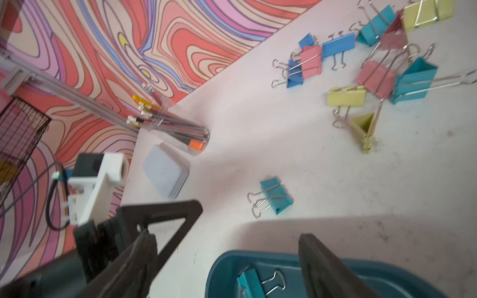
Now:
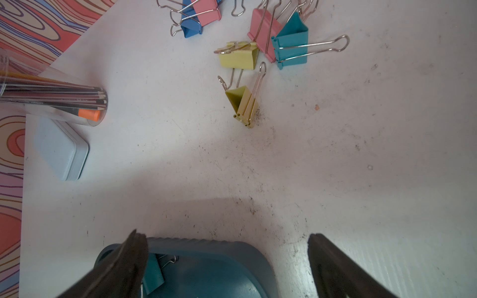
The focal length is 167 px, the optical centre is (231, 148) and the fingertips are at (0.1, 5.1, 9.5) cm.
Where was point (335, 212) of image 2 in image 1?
out of view
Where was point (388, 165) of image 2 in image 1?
out of view
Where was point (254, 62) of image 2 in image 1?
[364, 99]
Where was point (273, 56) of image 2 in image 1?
[386, 93]
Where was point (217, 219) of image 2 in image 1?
[336, 243]
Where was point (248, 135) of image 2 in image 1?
[365, 160]
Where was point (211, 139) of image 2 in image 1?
[319, 164]
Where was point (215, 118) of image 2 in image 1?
[323, 146]
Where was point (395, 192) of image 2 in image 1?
out of view
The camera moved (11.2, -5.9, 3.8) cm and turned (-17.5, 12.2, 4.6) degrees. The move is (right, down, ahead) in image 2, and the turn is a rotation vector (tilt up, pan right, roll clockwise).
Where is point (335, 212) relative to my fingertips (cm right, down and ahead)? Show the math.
Same point in image 1: out of view, so can't triangulate
Depth by eye ≈ 17.9 cm
Right of the camera ≈ 11.2 cm
Down from the camera ≈ 6.3 cm
Offset = (right, down, depth) - fingertips = (11.2, 6.3, 17.9) - (0.1, 5.1, 9.5) = (11.1, 1.2, 8.4) cm
Is that point where the fingertips would close? no
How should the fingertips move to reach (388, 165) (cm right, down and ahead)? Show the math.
Same point in image 1: out of view, so can't triangulate
Depth by eye ≈ 16.6 cm
Right of the camera ≈ 15.7 cm
Down from the camera ≈ 1.5 cm
Offset = (right, down, depth) - fingertips = (15.7, 1.5, 16.6) - (0.1, 5.1, 9.5) = (15.6, -3.6, 7.1) cm
Is that point where the fingertips would close? no
